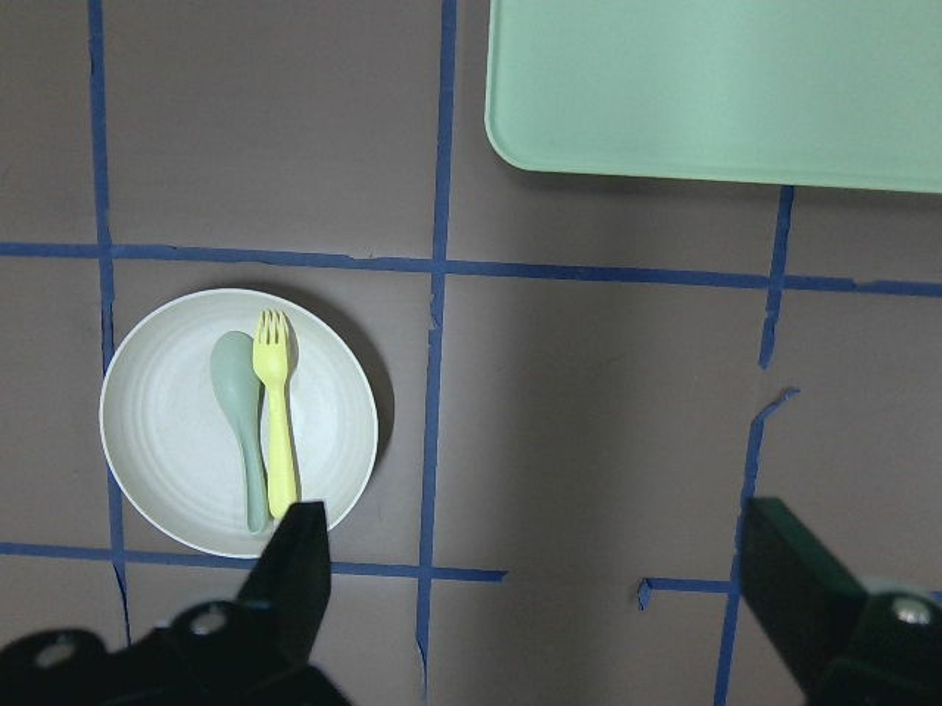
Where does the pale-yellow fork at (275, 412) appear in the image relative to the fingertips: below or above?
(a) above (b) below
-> a
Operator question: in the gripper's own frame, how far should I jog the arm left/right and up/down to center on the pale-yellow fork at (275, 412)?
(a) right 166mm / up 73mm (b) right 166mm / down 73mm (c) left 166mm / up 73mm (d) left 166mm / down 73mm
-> d
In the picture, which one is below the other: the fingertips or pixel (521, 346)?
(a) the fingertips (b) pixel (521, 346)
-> a
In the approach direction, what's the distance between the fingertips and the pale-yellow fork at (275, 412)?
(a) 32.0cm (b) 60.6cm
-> a
